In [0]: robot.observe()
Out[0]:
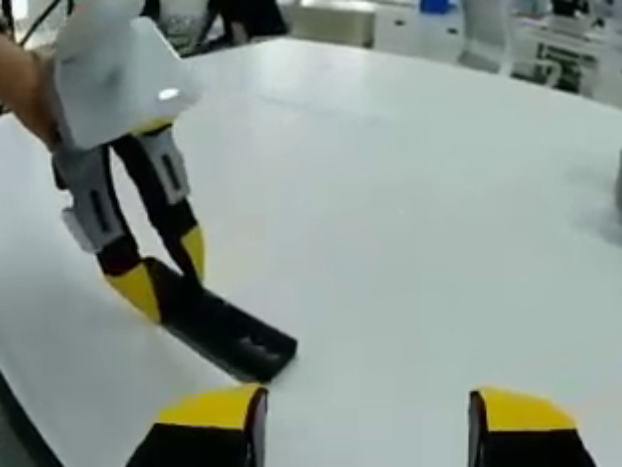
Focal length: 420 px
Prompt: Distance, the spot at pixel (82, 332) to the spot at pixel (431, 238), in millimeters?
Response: About 300 millimeters.

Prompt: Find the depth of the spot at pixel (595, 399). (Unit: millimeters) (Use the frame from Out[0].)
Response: About 212 millimeters.

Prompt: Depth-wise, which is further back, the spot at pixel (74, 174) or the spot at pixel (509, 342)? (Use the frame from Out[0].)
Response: The spot at pixel (509, 342).

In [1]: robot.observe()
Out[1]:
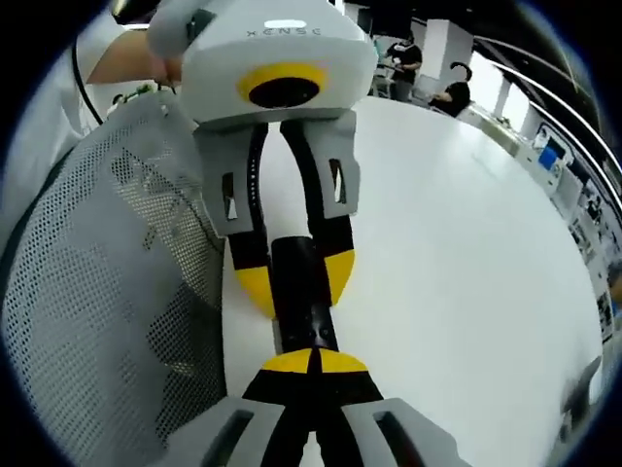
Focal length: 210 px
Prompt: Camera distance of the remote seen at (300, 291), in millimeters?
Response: About 147 millimeters.

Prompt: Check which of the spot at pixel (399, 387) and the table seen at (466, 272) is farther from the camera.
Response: The table seen at (466, 272).

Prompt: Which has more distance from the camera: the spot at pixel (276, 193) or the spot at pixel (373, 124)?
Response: The spot at pixel (373, 124).

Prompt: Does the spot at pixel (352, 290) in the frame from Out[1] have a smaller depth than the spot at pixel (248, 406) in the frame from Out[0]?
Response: No.

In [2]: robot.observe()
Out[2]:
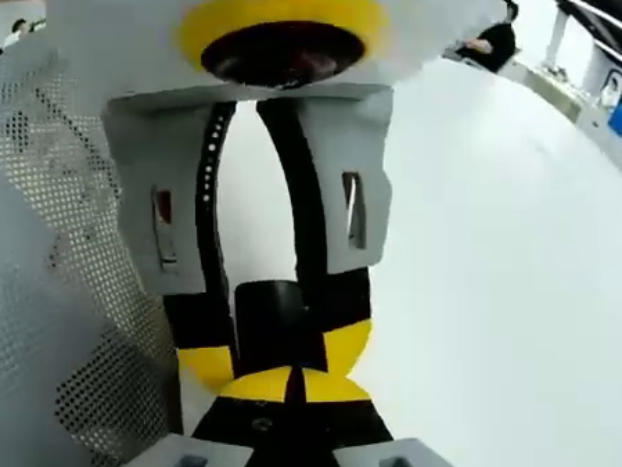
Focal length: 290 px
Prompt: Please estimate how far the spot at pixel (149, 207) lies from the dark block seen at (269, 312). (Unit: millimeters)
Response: About 75 millimeters.

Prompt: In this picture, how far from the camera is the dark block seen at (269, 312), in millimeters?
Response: About 131 millimeters.

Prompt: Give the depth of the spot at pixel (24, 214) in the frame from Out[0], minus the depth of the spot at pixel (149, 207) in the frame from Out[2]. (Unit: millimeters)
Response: 312 millimeters.

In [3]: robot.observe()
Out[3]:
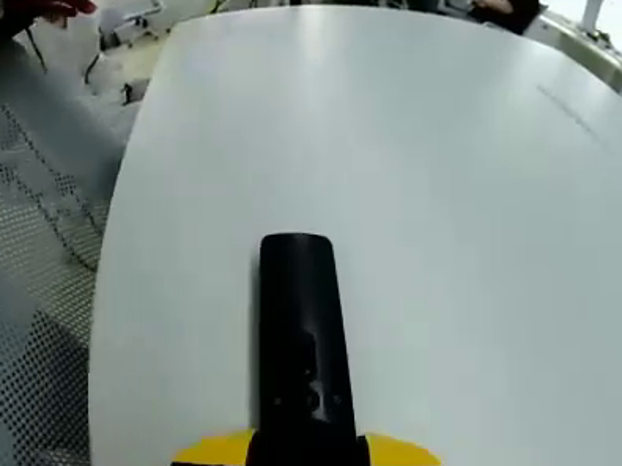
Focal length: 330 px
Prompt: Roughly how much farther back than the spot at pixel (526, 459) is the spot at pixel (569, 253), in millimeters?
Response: About 81 millimeters.

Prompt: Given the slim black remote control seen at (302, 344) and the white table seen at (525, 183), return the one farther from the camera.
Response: The white table.

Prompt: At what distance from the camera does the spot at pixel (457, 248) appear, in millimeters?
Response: About 184 millimeters.

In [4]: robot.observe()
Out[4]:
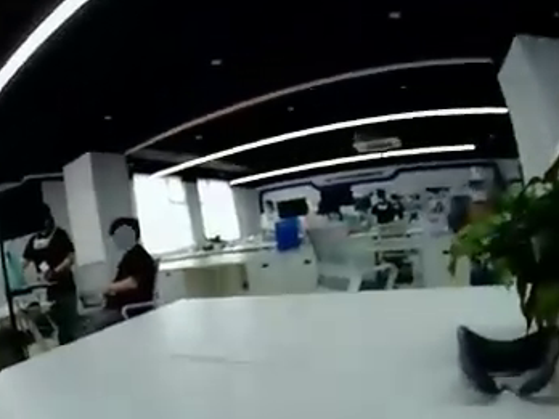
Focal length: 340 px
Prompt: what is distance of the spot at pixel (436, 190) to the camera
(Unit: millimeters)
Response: About 5472 millimeters.

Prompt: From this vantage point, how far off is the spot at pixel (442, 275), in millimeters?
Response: About 2453 millimeters.

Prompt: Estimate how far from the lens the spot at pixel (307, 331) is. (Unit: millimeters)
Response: About 755 millimeters.

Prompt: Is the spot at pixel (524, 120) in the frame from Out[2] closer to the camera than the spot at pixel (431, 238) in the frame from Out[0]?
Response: No.

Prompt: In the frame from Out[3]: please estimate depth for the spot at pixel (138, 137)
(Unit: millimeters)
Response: About 260 millimeters.

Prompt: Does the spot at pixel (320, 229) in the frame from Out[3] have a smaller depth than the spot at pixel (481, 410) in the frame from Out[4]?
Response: Yes.

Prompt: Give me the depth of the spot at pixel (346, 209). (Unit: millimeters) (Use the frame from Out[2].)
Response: About 96 millimeters.

